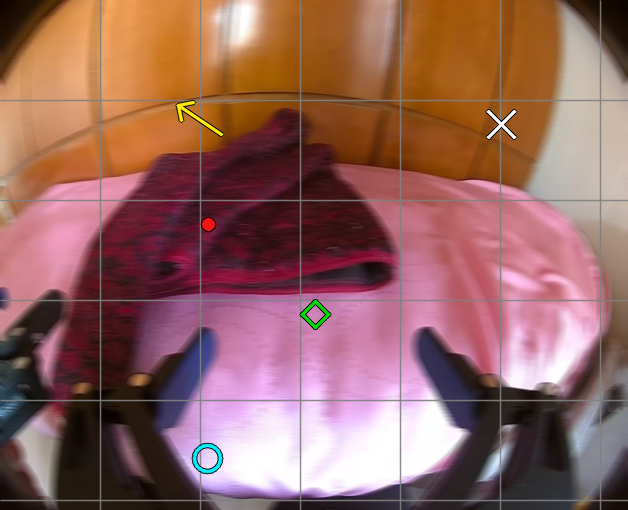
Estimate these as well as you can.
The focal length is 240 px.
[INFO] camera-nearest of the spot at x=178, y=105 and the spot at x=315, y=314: spot at x=315, y=314
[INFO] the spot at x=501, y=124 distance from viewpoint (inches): 23.3
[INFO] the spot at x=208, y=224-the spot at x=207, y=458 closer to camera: spot at x=207, y=458
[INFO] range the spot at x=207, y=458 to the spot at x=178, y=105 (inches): 29.7
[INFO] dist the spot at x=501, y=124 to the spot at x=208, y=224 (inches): 39.5
